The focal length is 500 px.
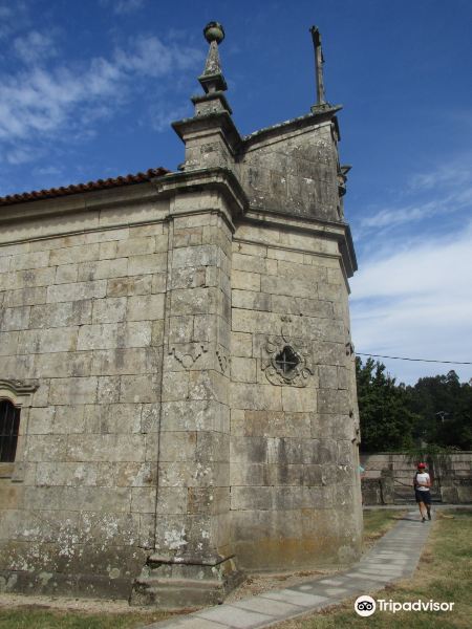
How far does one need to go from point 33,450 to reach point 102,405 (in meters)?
1.23

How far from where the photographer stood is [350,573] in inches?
265

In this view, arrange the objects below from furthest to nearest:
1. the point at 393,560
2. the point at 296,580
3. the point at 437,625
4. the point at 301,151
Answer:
the point at 301,151 → the point at 393,560 → the point at 296,580 → the point at 437,625

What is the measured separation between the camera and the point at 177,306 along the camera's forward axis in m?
7.01

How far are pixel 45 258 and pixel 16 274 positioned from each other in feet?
1.93

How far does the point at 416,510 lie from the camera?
53.7 feet

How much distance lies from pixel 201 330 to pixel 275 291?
1798 millimetres

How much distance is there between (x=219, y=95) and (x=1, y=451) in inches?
254

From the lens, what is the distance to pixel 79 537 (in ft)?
21.6

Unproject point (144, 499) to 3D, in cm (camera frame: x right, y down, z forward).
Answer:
(-120, 242, 649)

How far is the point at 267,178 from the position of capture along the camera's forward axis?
8664mm

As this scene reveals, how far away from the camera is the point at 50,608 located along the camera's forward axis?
19.1ft

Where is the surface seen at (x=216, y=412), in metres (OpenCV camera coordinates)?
(-0.26, 1.29, 6.52)

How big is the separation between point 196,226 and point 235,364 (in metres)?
2.13

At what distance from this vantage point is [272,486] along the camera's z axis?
712 cm

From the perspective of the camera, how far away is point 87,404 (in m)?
7.14

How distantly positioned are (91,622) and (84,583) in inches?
48.7

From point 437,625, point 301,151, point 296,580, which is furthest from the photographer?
point 301,151

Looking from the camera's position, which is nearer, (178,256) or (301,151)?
(178,256)

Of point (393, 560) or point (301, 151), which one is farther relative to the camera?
point (301, 151)

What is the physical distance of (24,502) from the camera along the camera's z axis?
698cm

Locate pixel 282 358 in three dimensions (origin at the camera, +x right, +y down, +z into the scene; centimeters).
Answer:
(73, 68, 778)
